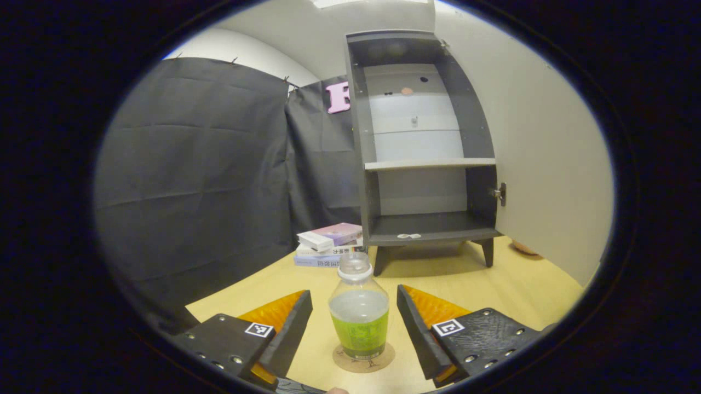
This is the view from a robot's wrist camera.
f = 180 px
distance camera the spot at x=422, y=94 23.7 inches from the camera.
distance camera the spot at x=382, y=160 27.3 inches from the camera.
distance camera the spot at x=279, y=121 47.0 inches from the camera.
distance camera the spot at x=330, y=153 44.3 inches from the camera.
